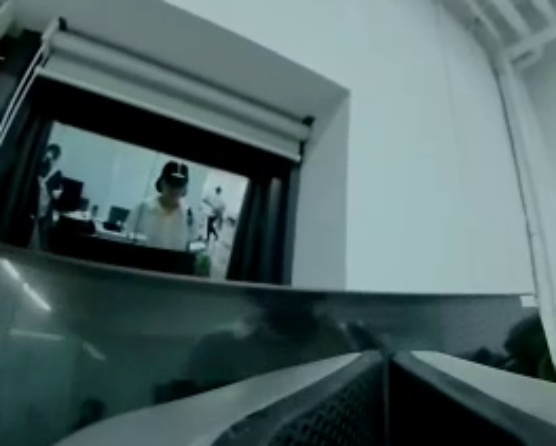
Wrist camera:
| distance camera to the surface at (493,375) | 8 cm. |
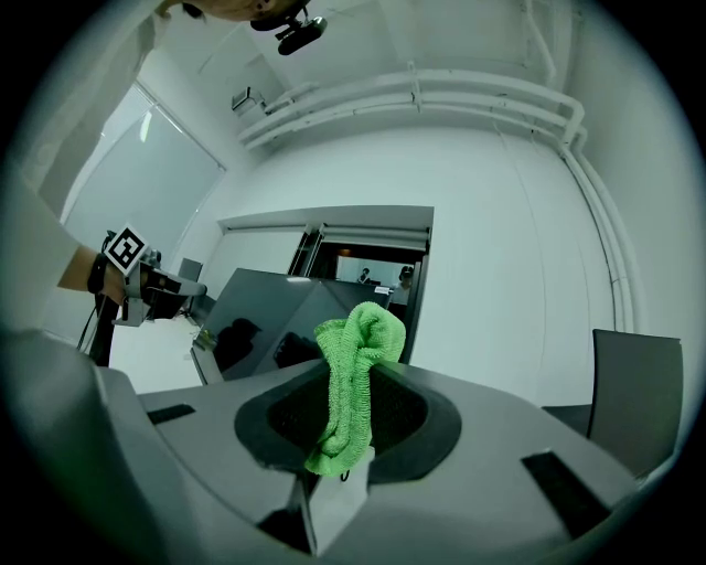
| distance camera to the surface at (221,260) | 146 cm. |
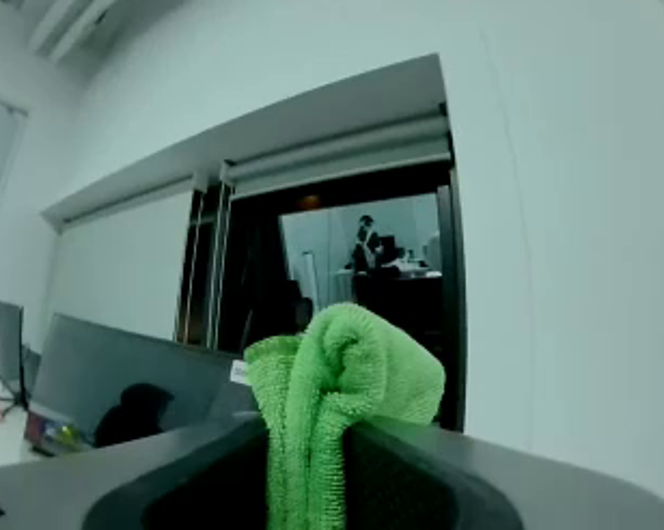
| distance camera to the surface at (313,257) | 104 cm. |
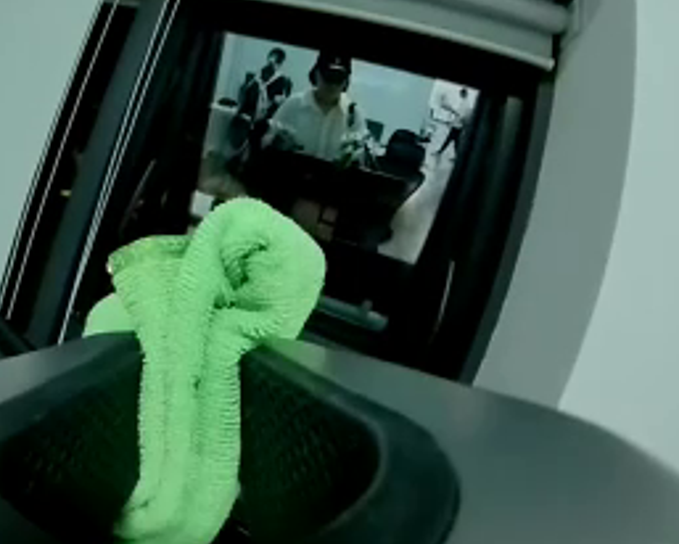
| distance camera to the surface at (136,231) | 80 cm. |
